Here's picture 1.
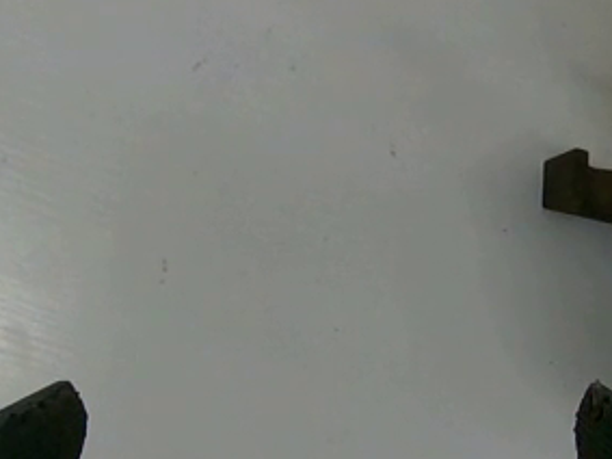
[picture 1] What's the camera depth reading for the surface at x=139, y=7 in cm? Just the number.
42.4
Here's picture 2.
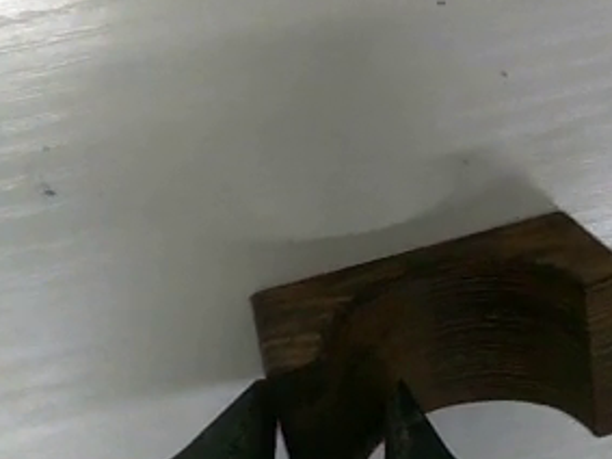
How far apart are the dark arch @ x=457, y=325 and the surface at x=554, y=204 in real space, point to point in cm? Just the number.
3.1
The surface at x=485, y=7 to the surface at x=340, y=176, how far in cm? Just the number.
3.6
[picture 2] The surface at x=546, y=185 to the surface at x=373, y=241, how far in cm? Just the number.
3.3
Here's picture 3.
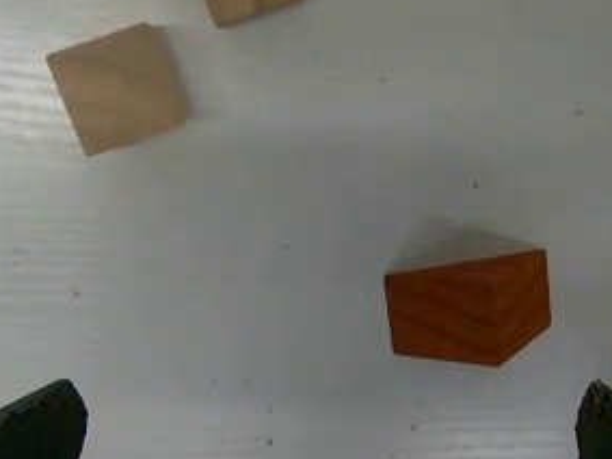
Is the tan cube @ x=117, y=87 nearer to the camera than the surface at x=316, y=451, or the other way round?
tan cube @ x=117, y=87
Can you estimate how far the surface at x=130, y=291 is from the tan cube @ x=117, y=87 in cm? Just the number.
7.2
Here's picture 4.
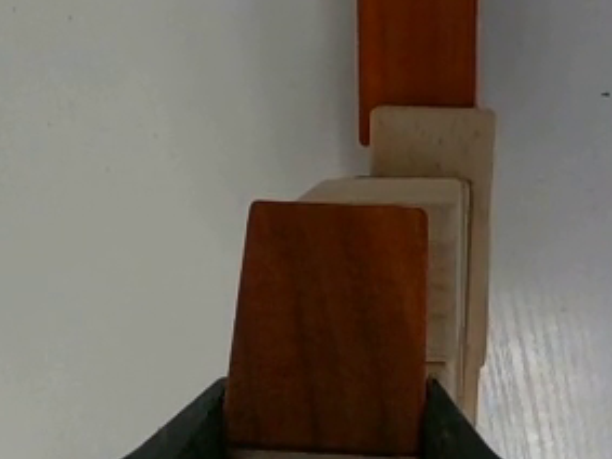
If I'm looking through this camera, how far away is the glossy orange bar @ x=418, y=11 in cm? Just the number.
21.3
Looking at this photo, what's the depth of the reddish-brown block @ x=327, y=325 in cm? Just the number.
13.2
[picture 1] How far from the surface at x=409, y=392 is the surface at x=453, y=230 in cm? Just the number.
9.3
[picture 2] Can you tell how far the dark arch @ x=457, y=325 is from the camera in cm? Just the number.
14.1
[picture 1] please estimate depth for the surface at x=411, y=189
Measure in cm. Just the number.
46.1
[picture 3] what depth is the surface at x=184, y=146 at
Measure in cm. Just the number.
27.7
